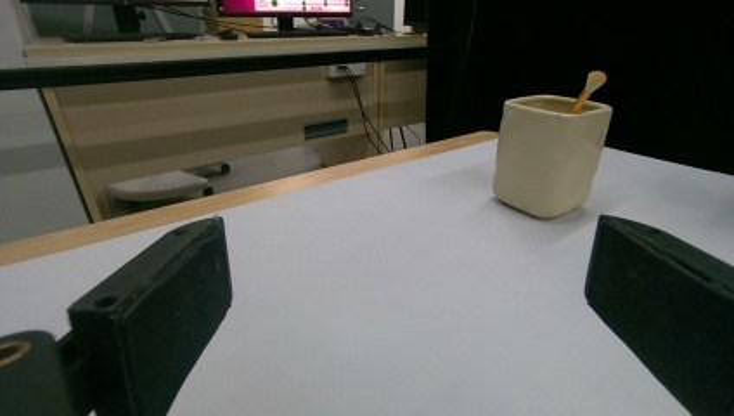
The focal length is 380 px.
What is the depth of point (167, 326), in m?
0.067
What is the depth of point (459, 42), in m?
1.275
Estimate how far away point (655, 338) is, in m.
0.074
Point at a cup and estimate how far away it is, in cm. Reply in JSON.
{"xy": [553, 155], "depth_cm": 34.2}
